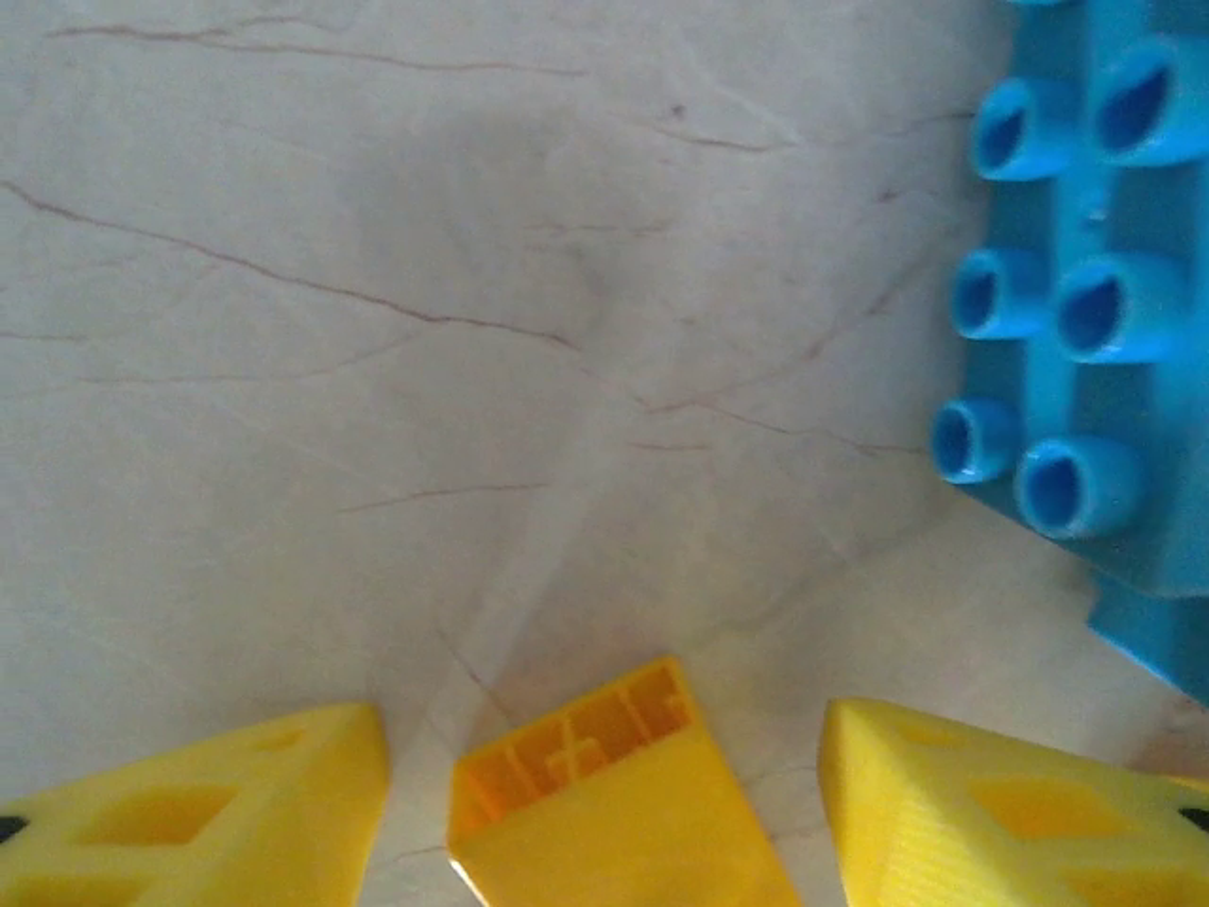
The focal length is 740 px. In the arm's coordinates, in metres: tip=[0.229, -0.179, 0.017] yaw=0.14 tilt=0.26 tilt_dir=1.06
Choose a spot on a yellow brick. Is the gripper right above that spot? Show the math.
Yellow brick: at (609, 794)
Where the gripper would land: (600, 736)
Offset right in the image ≈ -0.001 m
Offset up in the image ≈ 0.001 m
Image right, in the arm's axes = (cos(yaw), sin(yaw)) = (cos(0.14), sin(0.14)) = (0.990, 0.140)
Image up, in the arm's axes = (-sin(yaw), cos(yaw)) = (-0.140, 0.990)
Move = offset right * image right + offset up * image up = -0.001 * (0.990, 0.140) + 0.001 * (-0.140, 0.990) = (-0.001, 0.001) m
New position = tip + move = (0.229, -0.179) + (-0.001, 0.001) = (0.228, -0.178) m
Length of the move = sqrt((-0.001)^2 + 0.001^2) = 0.001 m
Lined up (within 0.02 m)? 0.001 < 0.02, so yes
